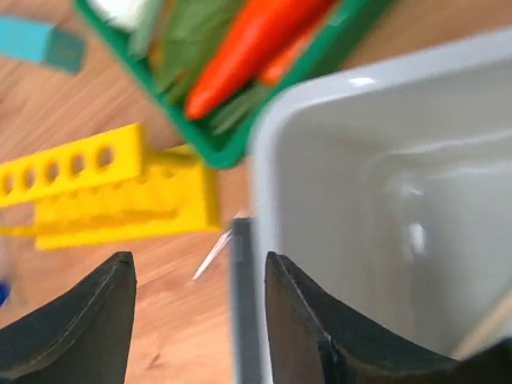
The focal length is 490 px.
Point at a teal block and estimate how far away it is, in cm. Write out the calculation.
Pixel: (20, 39)
Edges: (17, 59), (27, 20)
Size in the image = √((27 - 17)² + (59 - 20)²) = 40 px
Real size ≈ 4.1 cm
Depth = focal length × real size / size in the image = 490 × 4.1 / 40 = 50.2 cm
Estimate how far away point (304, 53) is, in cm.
30.9
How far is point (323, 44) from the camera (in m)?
0.302
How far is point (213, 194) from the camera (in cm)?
41.2
